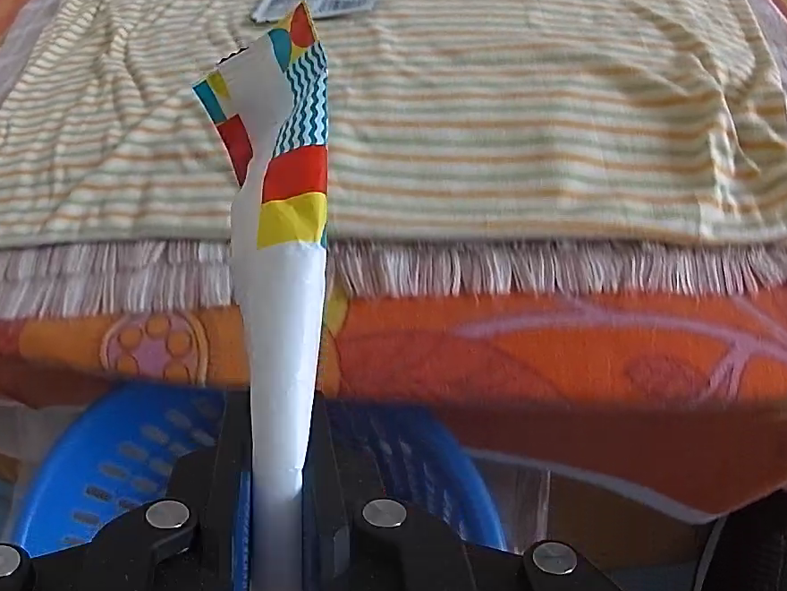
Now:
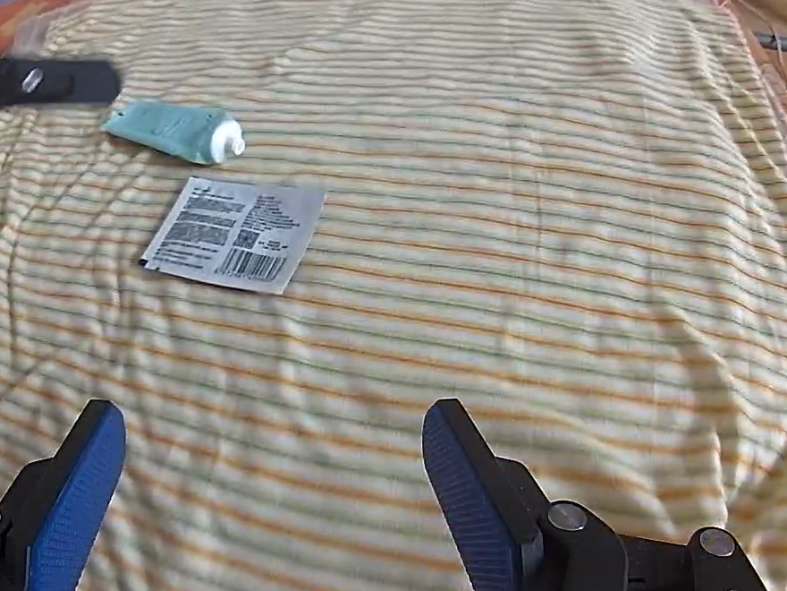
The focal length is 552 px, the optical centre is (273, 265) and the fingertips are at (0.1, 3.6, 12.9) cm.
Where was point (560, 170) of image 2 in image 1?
out of view
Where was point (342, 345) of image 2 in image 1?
[420, 32]
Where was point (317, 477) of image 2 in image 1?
[426, 92]
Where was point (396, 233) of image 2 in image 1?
out of view
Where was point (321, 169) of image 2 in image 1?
out of view
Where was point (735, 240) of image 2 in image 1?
out of view
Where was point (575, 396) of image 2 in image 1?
[588, 41]
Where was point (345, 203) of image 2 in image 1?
out of view
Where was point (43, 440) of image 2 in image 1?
[190, 130]
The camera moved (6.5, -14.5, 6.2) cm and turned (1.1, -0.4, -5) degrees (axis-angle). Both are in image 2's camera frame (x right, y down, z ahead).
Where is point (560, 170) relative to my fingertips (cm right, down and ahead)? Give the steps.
Match in image 1: out of view, so can't triangulate
Depth ≈ 23.2 cm
Right of the camera ≈ 13.5 cm
Down from the camera ≈ -4.5 cm
From the fingertips = (right, down, depth) - fingertips = (13.5, -4.5, 23.2) - (0.1, 3.6, 12.9) = (13.4, -8.1, 10.3) cm
Would the fingertips close on that exact spot? no
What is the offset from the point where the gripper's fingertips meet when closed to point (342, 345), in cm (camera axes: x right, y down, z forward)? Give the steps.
Match in image 1: (420, 32)
Lens distortion: too large to triangulate
Depth ≈ 21.3 cm
Right of the camera = (x - centre x) * depth / focal length = (342 - 273) * 21.3 / 552 = 2.7 cm
Down from the camera = (y - centre y) * depth / focal length = (345 - 265) * 21.3 / 552 = 3.1 cm
From the fingertips = (right, down, depth) - fingertips = (2.7, 3.1, 21.3) - (0.1, 3.6, 12.9) = (2.6, -0.5, 8.4) cm
Would the fingertips close on that exact spot? no
